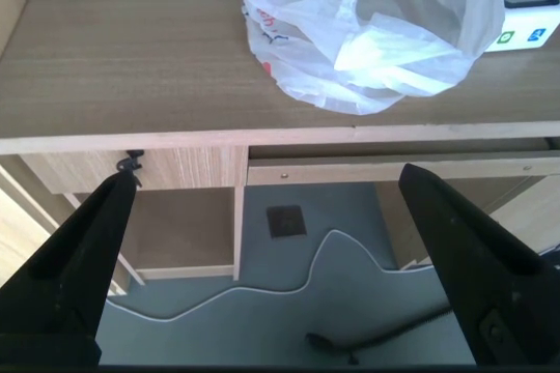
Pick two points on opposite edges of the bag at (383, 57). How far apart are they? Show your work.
Real size ~ 23.3 cm
Edge pixels: (256, 57), (477, 57)
Size in the image = 477 - 256 = 221 px
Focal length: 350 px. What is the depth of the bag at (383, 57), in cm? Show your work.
Distance = focal length * real size / size in the image = 350 * 23.3 / 221 = 36.9 cm
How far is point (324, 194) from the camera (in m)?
1.144
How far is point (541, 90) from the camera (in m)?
0.431
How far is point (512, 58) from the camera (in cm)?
46.4
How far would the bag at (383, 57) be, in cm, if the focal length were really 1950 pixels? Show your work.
Distance = focal length * real size / size in the image = 1950 * 23.3 / 221 = 205.6 cm
